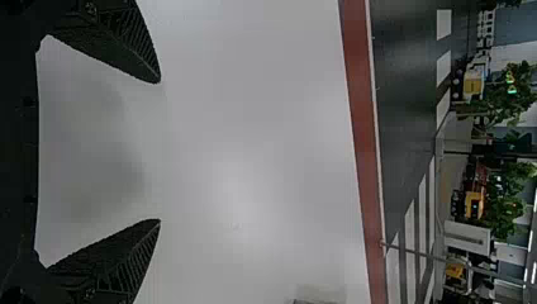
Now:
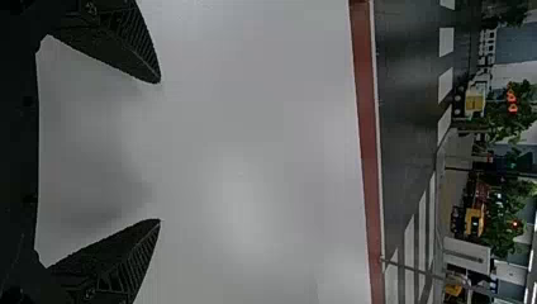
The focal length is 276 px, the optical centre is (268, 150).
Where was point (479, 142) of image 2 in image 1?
[478, 125]
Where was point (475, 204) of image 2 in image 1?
[475, 187]
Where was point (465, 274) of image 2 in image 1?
[465, 256]
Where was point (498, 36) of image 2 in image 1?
[496, 17]
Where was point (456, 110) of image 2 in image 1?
[455, 94]
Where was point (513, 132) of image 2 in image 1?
[512, 114]
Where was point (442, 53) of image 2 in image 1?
[440, 36]
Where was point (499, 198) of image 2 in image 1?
[499, 180]
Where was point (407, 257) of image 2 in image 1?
[407, 241]
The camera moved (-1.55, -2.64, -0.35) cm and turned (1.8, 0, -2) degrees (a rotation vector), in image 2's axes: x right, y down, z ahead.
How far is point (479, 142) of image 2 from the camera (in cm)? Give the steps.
Same point in image 1: (478, 125)
Lens distortion: small
Corrected for the turn = (478, 125) rotated by (-1.8, 0, 2) degrees = (478, 141)
Shift in x = 478 − 479 = -1 px, too small to triangulate
Depth ≈ 841.1 cm
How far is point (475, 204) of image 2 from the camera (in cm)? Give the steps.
Same point in image 1: (475, 187)
Lens distortion: small
Corrected for the turn = (475, 187) rotated by (-1.8, 0, 2) degrees = (474, 203)
Shift in x = 474 − 475 = -1 px, too small to triangulate
Depth ≈ 916.0 cm
